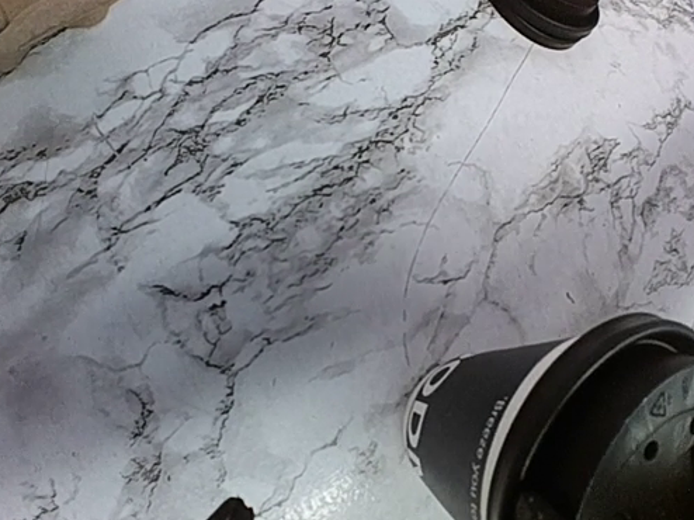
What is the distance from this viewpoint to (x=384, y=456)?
0.629ft

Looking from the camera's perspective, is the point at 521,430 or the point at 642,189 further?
the point at 642,189

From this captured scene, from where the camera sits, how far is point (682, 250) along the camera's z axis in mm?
283

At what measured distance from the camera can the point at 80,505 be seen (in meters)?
0.15

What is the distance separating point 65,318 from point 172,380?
0.05 m

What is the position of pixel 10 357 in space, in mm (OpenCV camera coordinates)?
(-130, 36, 149)

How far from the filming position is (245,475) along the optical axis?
0.564 feet

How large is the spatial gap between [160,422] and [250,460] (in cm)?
3.8

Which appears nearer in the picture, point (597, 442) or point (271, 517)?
point (597, 442)

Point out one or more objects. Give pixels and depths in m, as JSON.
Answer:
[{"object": "takeout coffee", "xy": [538, 412], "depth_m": 0.090}]

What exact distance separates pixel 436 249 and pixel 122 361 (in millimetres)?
142

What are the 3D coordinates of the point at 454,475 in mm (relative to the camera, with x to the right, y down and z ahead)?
(26, 54, 108)

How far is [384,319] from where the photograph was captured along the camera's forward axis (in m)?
0.20

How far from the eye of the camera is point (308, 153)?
0.20 metres

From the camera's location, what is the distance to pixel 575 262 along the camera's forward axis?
0.795ft

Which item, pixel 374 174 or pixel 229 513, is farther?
pixel 374 174

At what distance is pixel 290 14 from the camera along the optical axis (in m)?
0.21

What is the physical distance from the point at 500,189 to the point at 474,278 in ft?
0.17
